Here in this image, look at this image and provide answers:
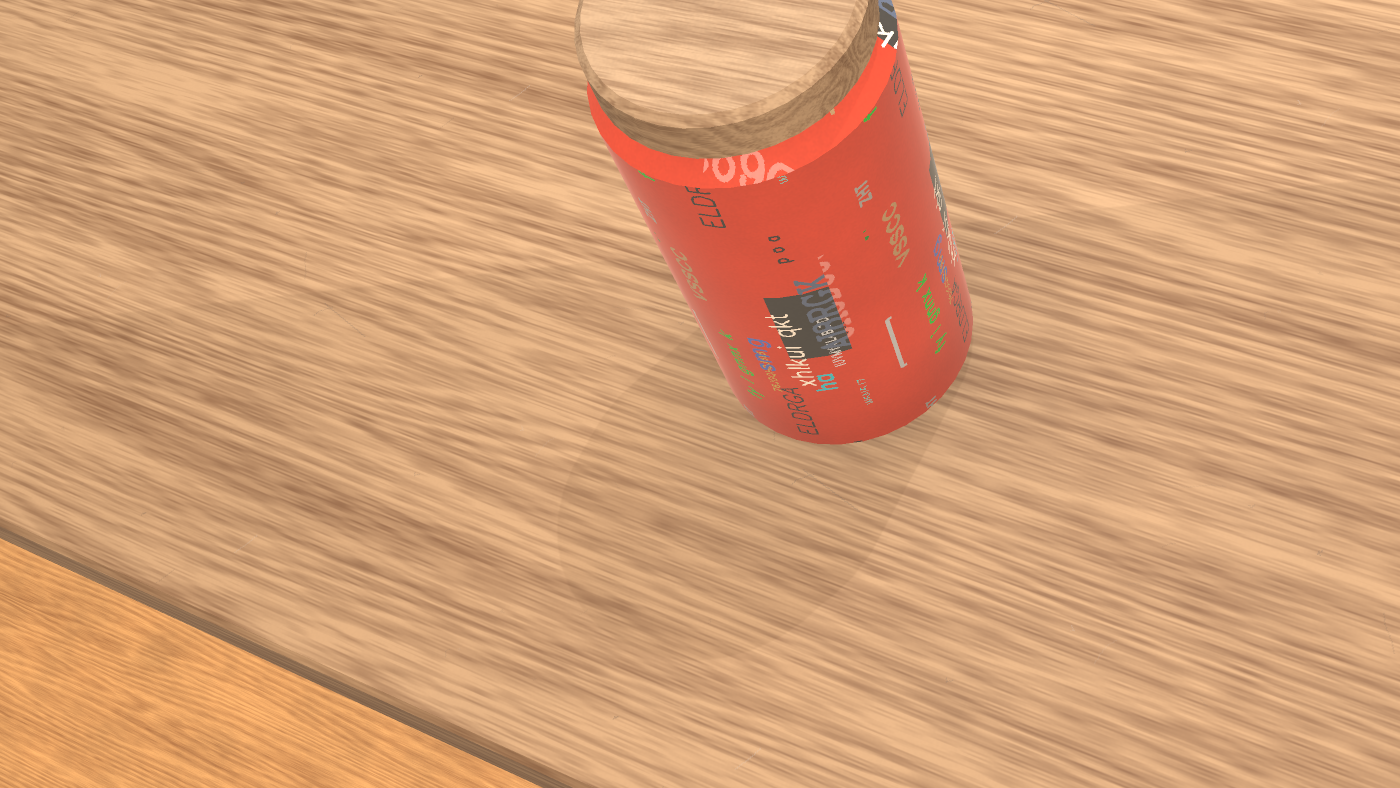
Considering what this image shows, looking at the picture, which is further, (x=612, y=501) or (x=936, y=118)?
(x=936, y=118)

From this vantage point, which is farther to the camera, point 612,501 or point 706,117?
point 612,501

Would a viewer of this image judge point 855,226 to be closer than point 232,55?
Yes

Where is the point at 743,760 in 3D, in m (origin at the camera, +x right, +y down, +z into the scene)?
(0.011, 0.093, 0.475)

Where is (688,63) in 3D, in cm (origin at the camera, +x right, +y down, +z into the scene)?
(-0.2, -7.0, 39.3)

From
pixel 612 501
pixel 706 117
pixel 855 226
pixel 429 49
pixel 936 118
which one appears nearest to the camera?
pixel 706 117

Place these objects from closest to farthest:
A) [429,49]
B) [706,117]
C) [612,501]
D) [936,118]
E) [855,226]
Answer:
[706,117]
[855,226]
[612,501]
[936,118]
[429,49]

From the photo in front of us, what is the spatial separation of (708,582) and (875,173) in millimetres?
137

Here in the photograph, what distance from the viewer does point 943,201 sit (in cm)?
46.8

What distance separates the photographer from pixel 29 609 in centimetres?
148.7

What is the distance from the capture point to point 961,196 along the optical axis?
53.9cm

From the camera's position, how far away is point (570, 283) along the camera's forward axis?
1.840 ft

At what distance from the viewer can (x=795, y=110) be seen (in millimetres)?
387

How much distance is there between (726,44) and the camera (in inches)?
15.47

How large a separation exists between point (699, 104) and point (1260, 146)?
206 mm

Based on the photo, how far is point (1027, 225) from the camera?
0.529m

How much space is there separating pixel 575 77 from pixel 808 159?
0.713 ft

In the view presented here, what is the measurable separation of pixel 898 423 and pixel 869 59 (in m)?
0.130

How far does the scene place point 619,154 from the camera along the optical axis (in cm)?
41.2

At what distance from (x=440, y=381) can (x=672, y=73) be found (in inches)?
7.44

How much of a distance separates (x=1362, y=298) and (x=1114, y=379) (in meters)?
0.068

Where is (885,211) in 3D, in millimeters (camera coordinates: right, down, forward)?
(42, -42, 427)

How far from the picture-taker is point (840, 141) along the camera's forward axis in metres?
0.398
